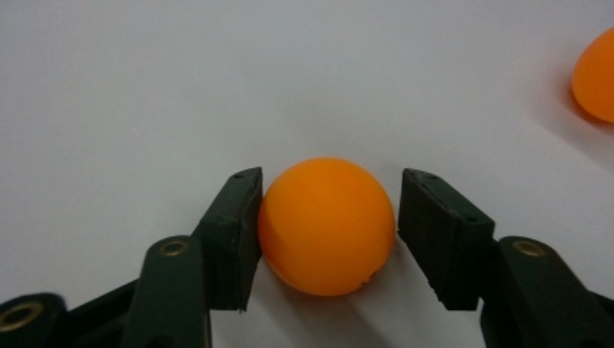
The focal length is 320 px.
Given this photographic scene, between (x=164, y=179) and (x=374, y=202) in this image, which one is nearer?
(x=374, y=202)

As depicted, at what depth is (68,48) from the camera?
0.144m

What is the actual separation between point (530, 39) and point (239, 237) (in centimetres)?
16.7

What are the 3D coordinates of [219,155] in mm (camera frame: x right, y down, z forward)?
(-34, -7, 125)

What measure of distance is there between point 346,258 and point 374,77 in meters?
0.092

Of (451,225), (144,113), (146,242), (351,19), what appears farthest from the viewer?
(351,19)

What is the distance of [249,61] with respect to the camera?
0.143 meters

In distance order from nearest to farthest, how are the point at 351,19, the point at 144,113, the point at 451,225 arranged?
the point at 451,225
the point at 144,113
the point at 351,19

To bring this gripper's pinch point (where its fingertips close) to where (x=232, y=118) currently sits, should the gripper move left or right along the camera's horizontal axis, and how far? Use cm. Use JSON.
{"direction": "left", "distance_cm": 4.0}

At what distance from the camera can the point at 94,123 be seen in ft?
0.424

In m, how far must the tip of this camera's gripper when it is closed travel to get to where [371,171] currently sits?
0.021

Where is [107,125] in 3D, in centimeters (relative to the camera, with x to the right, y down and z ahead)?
(-8.2, -2.0, 12.9)

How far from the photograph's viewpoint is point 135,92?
0.135m

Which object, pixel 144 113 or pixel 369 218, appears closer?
pixel 369 218

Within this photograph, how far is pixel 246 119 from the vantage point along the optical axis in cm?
13.1

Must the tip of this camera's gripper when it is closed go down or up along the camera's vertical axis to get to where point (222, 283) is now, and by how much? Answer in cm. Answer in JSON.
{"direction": "down", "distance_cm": 1.7}

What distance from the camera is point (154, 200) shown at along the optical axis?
0.117 metres

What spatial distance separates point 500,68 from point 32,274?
0.203 meters

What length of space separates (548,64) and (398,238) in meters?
0.117

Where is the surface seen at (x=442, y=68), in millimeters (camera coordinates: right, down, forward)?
(62, -48, 143)

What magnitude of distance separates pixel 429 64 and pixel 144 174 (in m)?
0.131

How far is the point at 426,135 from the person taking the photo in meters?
0.129

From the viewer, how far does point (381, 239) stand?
3.20 inches

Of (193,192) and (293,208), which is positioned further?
(193,192)

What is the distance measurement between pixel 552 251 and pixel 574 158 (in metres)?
0.089

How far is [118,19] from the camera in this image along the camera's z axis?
152 mm

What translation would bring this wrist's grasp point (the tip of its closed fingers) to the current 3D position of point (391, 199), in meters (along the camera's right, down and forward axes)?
(0.023, 0.003, 0.005)
